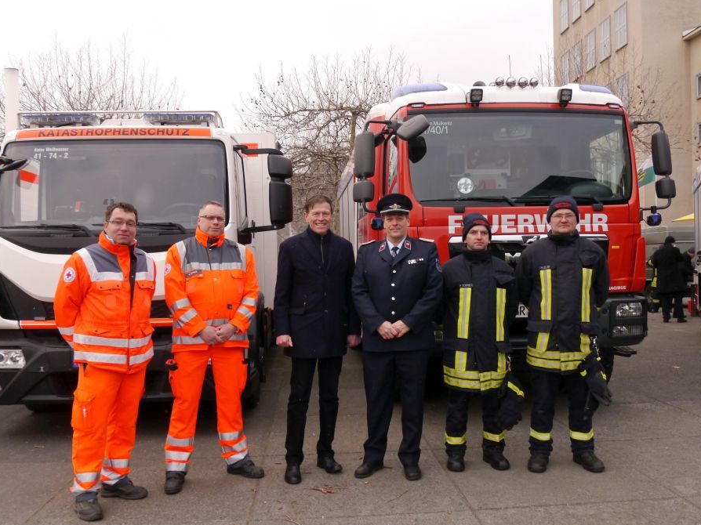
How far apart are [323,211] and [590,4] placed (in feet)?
104

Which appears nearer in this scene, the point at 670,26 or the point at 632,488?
the point at 632,488

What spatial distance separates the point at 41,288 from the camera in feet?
17.4

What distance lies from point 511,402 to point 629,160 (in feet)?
9.02

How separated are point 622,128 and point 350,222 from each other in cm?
434

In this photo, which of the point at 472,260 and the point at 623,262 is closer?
the point at 472,260

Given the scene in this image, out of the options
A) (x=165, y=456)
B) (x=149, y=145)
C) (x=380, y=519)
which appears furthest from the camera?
(x=149, y=145)

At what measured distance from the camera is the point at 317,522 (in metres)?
3.93

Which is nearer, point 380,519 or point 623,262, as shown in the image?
point 380,519

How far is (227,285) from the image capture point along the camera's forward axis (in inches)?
183

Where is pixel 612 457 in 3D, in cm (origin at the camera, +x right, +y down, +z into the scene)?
(190, 142, 502)

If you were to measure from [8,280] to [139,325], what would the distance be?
65.7 inches

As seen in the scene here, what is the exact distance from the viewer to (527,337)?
5.49 meters

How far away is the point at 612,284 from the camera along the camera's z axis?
592 centimetres

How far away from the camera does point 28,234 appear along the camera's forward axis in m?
5.45

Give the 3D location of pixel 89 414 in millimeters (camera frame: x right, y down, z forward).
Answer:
(-1551, 903, 4143)

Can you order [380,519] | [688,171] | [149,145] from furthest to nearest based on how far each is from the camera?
[688,171] > [149,145] > [380,519]

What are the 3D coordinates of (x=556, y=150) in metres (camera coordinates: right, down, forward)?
(1.82, -1.00, 6.15)

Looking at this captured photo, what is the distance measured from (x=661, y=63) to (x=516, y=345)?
26456 mm

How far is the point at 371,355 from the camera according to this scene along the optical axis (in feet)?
15.3

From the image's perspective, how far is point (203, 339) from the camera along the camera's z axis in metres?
4.51

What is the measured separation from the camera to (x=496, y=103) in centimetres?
625

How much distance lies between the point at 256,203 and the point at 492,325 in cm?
323
